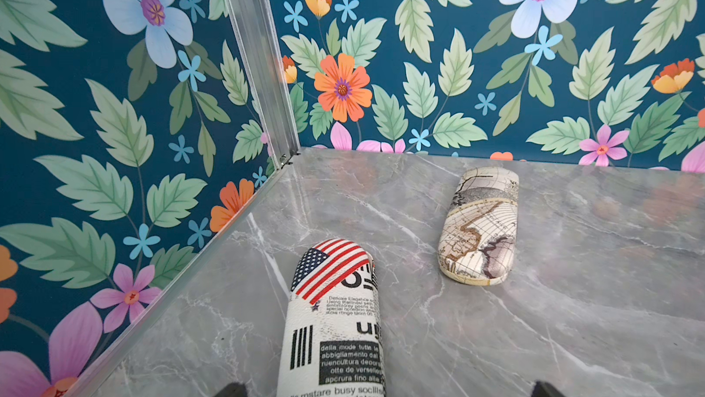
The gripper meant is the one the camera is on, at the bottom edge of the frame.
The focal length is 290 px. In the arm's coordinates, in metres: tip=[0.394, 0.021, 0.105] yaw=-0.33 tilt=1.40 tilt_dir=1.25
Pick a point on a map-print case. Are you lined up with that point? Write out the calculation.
Map-print case: at (478, 239)
Going straight down, the gripper lands: below the picture
Offset right in the picture ~ 0.067 m
Offset up in the picture ~ 0.139 m
Picture right, in the arm's axes = (cos(yaw), sin(yaw)) = (cos(-0.33), sin(-0.33)) = (0.946, -0.324)
Picture up, in the arm's axes = (-sin(yaw), cos(yaw)) = (0.324, 0.946)
Move = offset right * picture right + offset up * picture up = 0.067 * (0.946, -0.324) + 0.139 * (0.324, 0.946) = (0.108, 0.110) m
New position = tip + move = (0.394, 0.021) + (0.108, 0.110) = (0.502, 0.131) m
Distance to move = sqrt(0.108**2 + 0.110**2) = 0.154 m
Lined up (within 0.02 m)? 0.154 >= 0.02, so no
